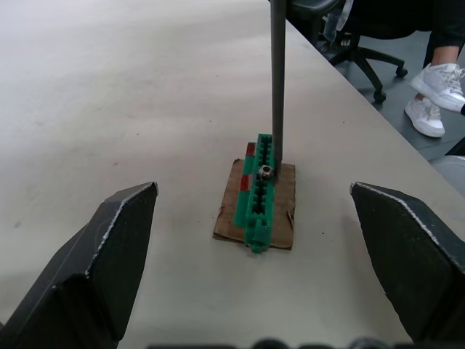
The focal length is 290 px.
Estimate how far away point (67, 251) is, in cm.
6.2
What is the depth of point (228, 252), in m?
0.100
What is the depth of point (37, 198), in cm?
12.1
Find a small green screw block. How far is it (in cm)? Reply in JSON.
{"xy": [254, 214], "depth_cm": 9.2}
